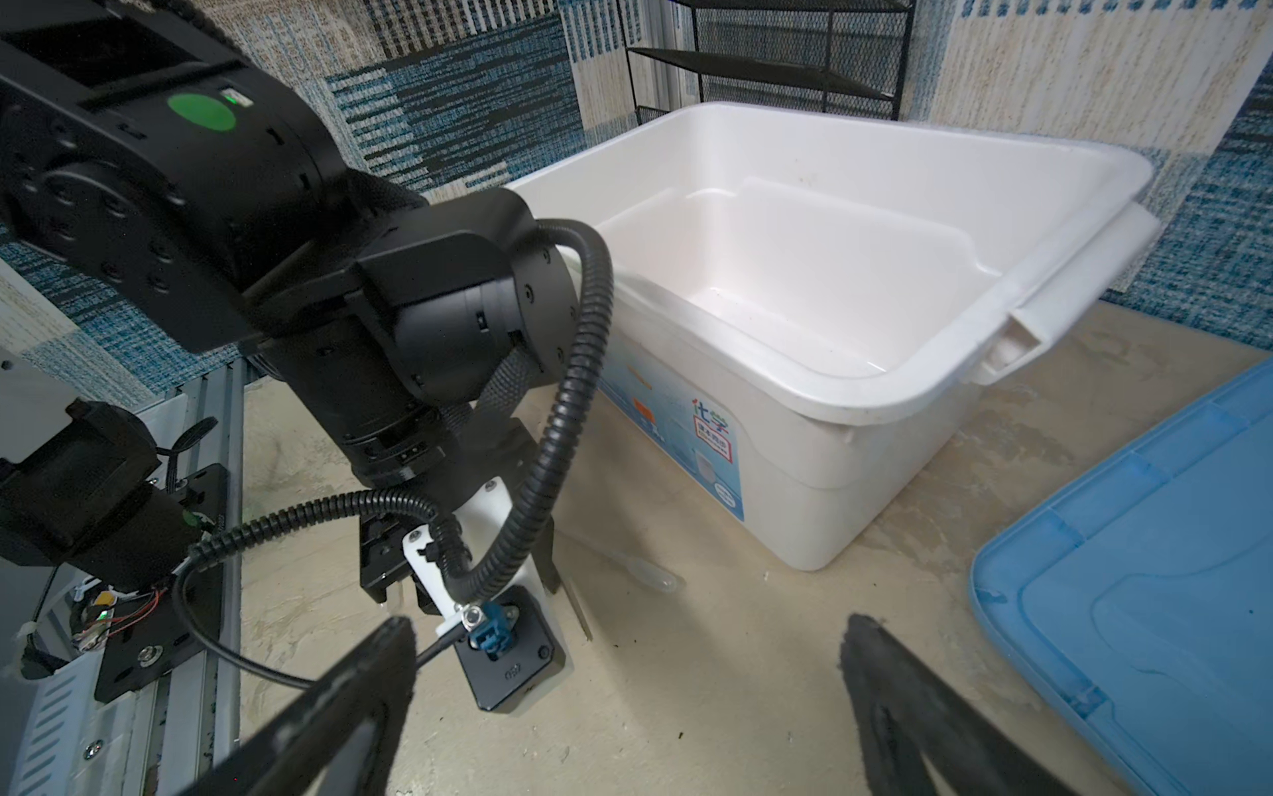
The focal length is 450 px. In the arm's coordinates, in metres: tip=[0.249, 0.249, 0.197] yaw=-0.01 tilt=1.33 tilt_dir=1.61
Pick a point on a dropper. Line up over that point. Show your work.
Dropper: pixel (647, 576)
Where the gripper would land: below the image
Gap right in the image ≈ -0.015 m
Gap up in the image ≈ 0.112 m
Image right, in the arm's axes = (cos(yaw), sin(yaw)) = (cos(-0.01), sin(-0.01)) = (1.000, -0.010)
Image up, in the arm's axes = (-sin(yaw), cos(yaw)) = (0.010, 1.000)
Move = gap right × image right + gap up × image up = -0.015 × (1.000, -0.010) + 0.112 × (0.010, 1.000) = (-0.014, 0.112) m
Target = tip + move = (0.249, 0.249) + (-0.014, 0.112) = (0.235, 0.361) m
Length of the move = √((-0.014)² + 0.112²) = 0.113 m
Lined up already (within 0.02 m)? 0.113 ≥ 0.02, so no
